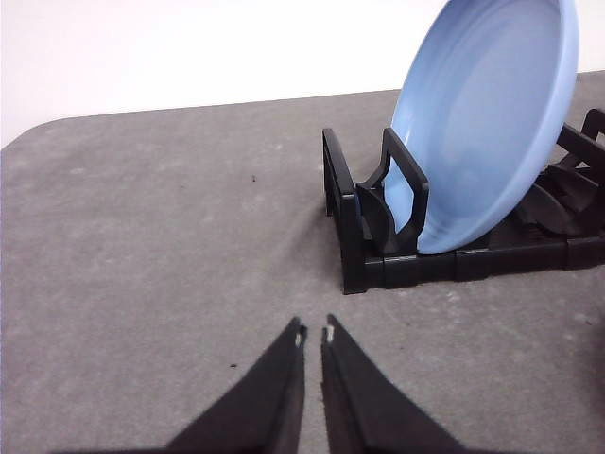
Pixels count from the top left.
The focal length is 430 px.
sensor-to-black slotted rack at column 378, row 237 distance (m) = 0.321
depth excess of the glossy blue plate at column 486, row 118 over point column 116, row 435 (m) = 0.079
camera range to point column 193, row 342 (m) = 0.272
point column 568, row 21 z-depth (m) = 0.211
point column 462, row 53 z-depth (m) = 0.338
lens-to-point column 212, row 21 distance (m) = 0.630
